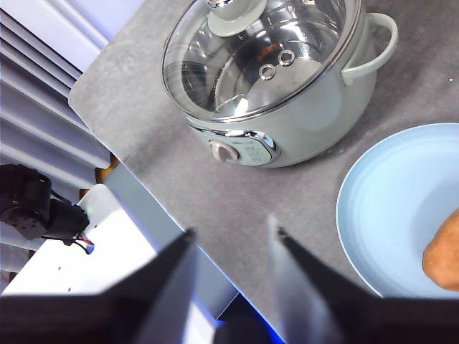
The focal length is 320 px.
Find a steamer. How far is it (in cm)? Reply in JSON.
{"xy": [308, 115], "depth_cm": 32.9}
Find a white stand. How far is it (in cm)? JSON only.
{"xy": [79, 251], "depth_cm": 59.3}
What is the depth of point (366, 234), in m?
0.346
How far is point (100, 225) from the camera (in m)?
0.620
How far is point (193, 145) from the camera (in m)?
0.517
